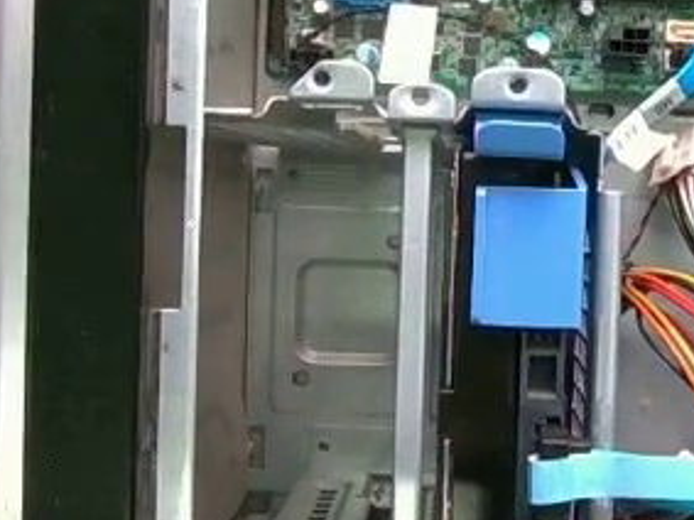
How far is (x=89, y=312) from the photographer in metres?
0.171

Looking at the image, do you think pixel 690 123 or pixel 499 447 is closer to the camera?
pixel 499 447

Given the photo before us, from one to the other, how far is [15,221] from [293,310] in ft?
0.330

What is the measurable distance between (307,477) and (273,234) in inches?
3.27

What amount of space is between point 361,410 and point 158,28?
196 mm

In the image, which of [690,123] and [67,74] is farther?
[690,123]

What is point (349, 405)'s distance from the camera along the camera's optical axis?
13.37 inches

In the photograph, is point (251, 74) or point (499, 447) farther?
point (251, 74)

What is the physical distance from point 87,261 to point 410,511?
75mm

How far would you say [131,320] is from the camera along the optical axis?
0.171 m

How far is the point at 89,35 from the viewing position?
0.167 metres

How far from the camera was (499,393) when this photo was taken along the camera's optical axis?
18.3 cm

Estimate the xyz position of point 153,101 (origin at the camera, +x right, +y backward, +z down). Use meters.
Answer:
(-0.032, -0.170, -0.027)

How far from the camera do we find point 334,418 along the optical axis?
0.340 metres

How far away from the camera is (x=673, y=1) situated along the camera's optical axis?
0.300m

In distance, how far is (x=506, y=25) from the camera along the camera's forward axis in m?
0.309

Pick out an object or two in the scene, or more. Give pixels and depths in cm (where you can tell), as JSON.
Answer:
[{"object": "disk", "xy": [526, 256], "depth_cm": 17.7}, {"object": "blue data cable", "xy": [685, 481]}]

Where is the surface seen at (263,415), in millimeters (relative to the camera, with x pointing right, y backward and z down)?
(-27, -342, 53)
